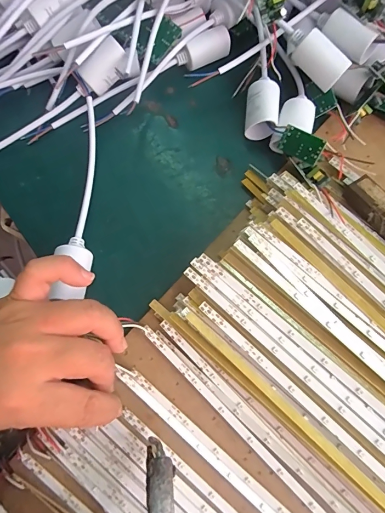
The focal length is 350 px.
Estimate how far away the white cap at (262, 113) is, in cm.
30.3
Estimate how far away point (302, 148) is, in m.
0.275
